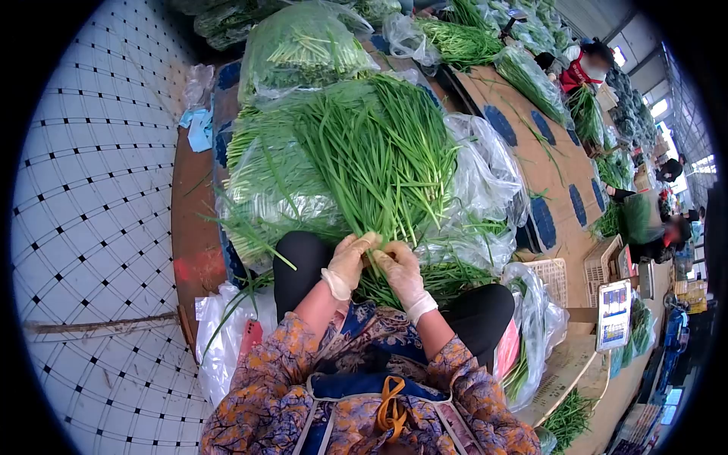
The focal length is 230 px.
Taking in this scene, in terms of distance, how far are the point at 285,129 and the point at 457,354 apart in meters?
0.603

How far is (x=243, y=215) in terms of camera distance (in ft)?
1.525

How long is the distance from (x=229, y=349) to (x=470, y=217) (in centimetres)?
78.5

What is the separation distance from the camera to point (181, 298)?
0.709 m

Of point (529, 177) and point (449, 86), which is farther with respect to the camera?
point (449, 86)

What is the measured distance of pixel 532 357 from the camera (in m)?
0.488

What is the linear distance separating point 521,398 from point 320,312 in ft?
2.148

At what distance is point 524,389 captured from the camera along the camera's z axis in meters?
0.468

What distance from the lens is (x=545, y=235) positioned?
2.812 feet

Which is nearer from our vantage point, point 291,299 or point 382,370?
point 382,370

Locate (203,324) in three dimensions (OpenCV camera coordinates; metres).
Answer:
(-0.466, 0.237, 0.512)

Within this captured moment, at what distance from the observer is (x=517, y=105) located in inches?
34.94

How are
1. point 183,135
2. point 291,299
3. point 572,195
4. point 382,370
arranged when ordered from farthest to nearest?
point 572,195 → point 183,135 → point 291,299 → point 382,370

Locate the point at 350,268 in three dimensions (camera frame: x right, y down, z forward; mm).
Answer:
(-28, 45, 389)

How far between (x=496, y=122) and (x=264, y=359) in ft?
4.056

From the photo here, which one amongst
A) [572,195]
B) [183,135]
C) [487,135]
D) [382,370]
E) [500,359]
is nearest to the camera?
[382,370]

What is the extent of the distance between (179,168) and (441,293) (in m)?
1.240

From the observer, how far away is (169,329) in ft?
1.913

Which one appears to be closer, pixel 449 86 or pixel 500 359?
pixel 500 359

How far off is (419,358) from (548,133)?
4.347 feet

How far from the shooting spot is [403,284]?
37.1 cm

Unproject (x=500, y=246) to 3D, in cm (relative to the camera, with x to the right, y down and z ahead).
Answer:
(41.0, 1.6, 64.0)

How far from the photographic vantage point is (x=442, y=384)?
1.076ft
